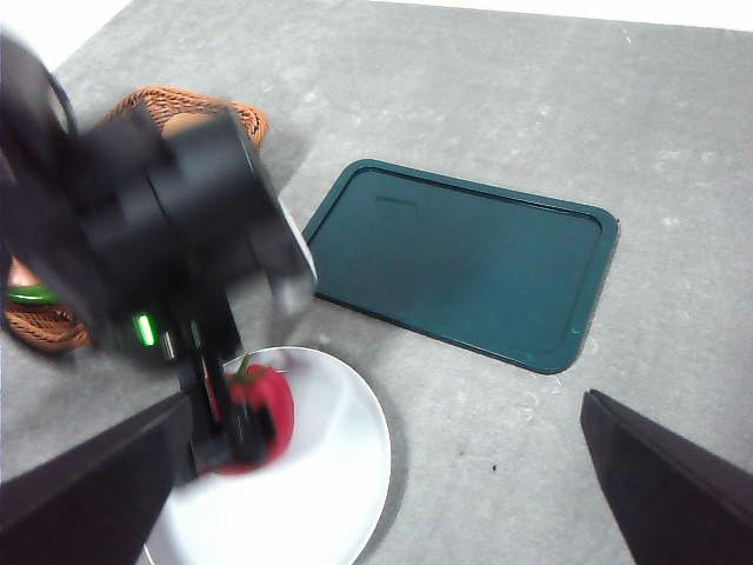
Estimate the left/right move needed to align the gripper with the dark green tray at column 492, row 271.
=> Right by 9.0 cm.
Should the TCP slide left or right to align with the wicker basket at column 48, row 328?
=> Left.
Looking down the gripper's axis, how far ahead of the tips is the wicker basket at column 48, row 328?
=> Roughly 30.7 cm.
